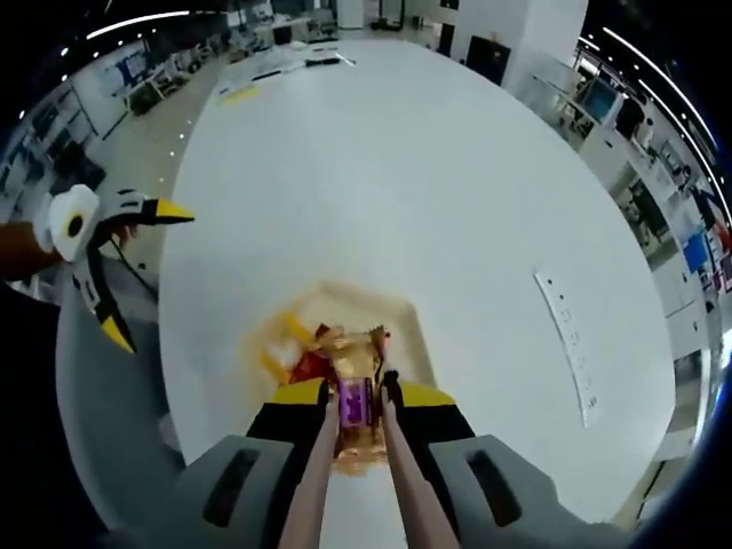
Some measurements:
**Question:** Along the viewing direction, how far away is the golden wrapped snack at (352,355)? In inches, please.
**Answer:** 5.4

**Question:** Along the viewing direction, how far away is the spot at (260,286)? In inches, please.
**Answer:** 11.8

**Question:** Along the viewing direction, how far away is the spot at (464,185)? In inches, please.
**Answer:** 15.3

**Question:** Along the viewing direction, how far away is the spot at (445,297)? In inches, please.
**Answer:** 11.8

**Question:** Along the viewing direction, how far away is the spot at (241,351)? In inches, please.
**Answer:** 10.4

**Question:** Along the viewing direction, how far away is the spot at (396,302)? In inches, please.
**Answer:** 10.4

